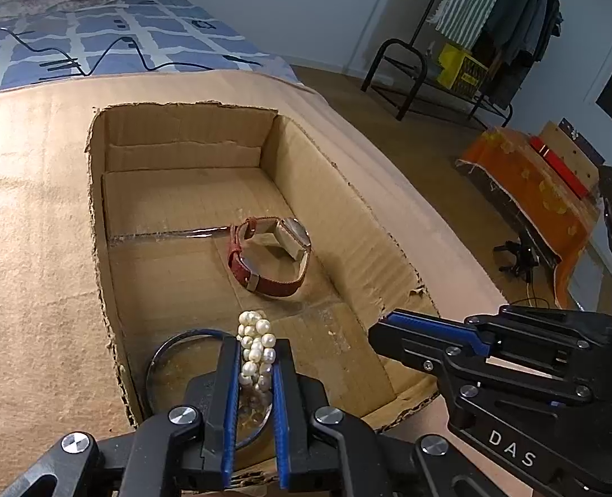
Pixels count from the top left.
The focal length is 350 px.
- So how far is the point at [111, 17] from the point at [171, 251], in centimetres? Tell me briefly.
- Roughly 81.2 cm.
- How far off is the point at [49, 49] from whoever took this picture, in centimetres? Tell me briefly.
- About 42.2 cm from the camera.
- From the point at [228, 155], how far is the point at [421, 173], in centimetres? Tell me briefly.
- Approximately 121.1 cm.
- Answer this for the image: the point at [421, 173] closer to the camera than the point at [171, 251]? Write 1 for yes and 0 for no.
- 0
- Identify whichever of the point at [228, 155] and the point at [111, 17] lies farther from the camera. Answer in a sentence.
- The point at [111, 17] is farther.
- Camera-wise, the point at [517, 121] or the point at [129, 265], which is closer? Answer in a sentence.
- The point at [129, 265] sits closer.
- What is the direct line distance between the point at [49, 49] and the point at [129, 265], in centimetres? Tell me briefly.
- Roughly 55.7 cm in a straight line.
